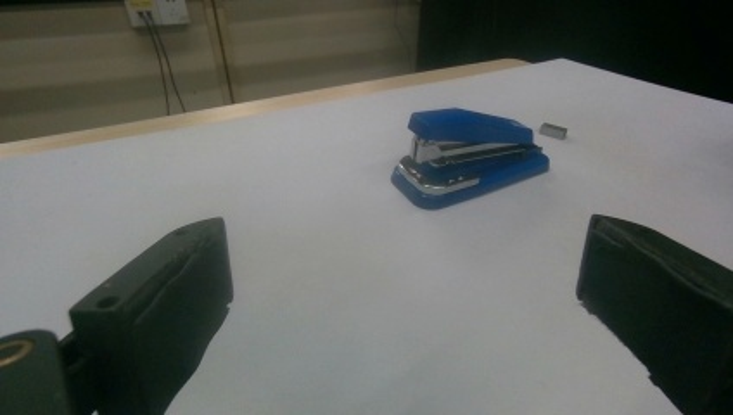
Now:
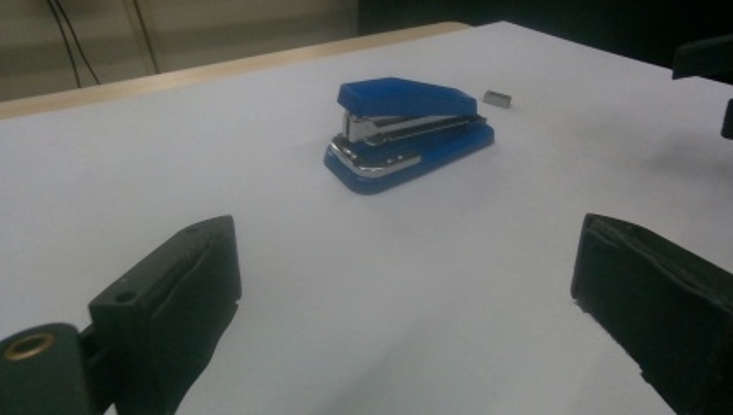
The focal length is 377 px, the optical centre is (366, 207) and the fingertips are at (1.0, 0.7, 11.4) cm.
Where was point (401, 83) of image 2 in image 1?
[465, 113]
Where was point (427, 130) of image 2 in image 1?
[486, 156]
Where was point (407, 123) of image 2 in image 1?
[468, 149]
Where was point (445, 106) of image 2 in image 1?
[503, 134]
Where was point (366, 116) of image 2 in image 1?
[432, 140]
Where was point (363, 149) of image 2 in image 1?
[428, 170]
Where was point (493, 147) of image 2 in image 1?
[548, 174]
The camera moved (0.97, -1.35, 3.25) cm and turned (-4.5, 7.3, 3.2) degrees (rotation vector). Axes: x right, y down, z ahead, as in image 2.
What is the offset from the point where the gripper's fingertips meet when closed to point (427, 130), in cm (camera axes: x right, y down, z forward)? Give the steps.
Match in image 1: (486, 156)
Lens distortion: small
With the camera's turn undone = (486, 156) rotated by (4.5, -7.3, -3.2) degrees = (432, 122)
Shift in y = 122 - 130 = -8 px, too small to triangulate
Depth by eye: about 26.6 cm
Right of the camera = (x - centre x) * depth / focal length = (427 - 366) * 26.6 / 377 = 4.3 cm
Down from the camera = (y - centre y) * depth / focal length = (130 - 207) * 26.6 / 377 = -5.4 cm
Offset = (right, down, depth) - fingertips = (4.3, -5.4, 26.6) - (1.0, 0.7, 11.4) = (3.3, -6.1, 15.2) cm
Between the fingers? no
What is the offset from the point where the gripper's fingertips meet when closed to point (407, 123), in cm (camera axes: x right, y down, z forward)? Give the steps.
Match in image 1: (468, 149)
Lens distortion: small
With the camera's turn undone = (468, 149) rotated by (4.5, -7.3, -3.2) degrees = (415, 116)
Shift in x = 415 - 407 = 8 px, too small to triangulate
Depth by eye: about 25.9 cm
Right of the camera = (x - centre x) * depth / focal length = (407 - 366) * 25.9 / 377 = 2.8 cm
Down from the camera = (y - centre y) * depth / focal length = (123 - 207) * 25.9 / 377 = -5.8 cm
Offset = (right, down, depth) - fingertips = (2.8, -5.8, 25.9) - (1.0, 0.7, 11.4) = (1.8, -6.5, 14.5) cm
Between the fingers? no
